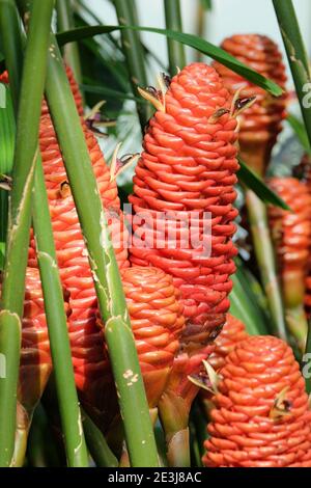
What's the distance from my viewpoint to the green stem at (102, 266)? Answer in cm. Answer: 90
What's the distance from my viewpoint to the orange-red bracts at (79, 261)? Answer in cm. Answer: 100
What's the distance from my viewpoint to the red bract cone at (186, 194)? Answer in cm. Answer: 100
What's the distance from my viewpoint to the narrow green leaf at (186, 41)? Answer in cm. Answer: 105
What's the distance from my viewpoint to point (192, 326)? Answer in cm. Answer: 102
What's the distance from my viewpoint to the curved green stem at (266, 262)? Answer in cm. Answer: 141
